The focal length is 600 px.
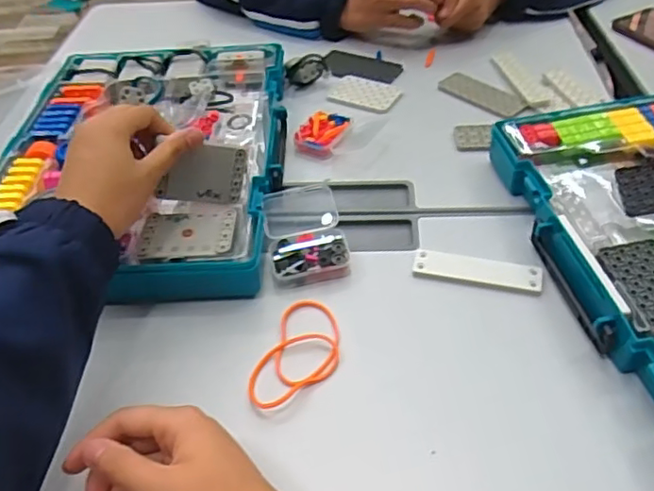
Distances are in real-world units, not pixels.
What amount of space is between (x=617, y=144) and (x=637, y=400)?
0.786ft

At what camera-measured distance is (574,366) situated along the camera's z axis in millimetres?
421

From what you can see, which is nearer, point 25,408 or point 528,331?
point 25,408

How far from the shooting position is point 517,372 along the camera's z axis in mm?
420

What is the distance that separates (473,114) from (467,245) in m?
0.190

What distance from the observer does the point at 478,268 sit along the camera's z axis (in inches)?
19.19

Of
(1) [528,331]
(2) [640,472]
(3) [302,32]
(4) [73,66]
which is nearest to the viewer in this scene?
(2) [640,472]

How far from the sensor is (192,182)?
19.54 inches

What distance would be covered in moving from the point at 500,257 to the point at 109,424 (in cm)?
32.9

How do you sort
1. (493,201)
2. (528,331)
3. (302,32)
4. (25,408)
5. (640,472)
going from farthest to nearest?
(302,32) → (493,201) → (528,331) → (640,472) → (25,408)

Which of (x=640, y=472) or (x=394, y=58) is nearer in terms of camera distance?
(x=640, y=472)

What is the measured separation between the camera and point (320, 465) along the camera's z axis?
0.388 meters

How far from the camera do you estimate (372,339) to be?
450 mm

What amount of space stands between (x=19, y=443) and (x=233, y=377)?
0.474 feet

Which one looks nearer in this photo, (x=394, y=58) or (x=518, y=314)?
(x=518, y=314)

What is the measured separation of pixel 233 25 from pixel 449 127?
37.3 centimetres

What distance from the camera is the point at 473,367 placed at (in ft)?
1.398

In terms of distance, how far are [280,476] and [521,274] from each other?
243 mm

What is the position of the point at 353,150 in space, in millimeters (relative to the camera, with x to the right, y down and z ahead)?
(27, -96, 609)

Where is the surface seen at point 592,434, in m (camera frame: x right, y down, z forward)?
(0.172, 0.122, 0.390)

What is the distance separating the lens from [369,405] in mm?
416

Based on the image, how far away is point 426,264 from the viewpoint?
1.612 feet

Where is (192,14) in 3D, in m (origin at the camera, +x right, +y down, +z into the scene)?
(-0.193, -0.332, 0.868)
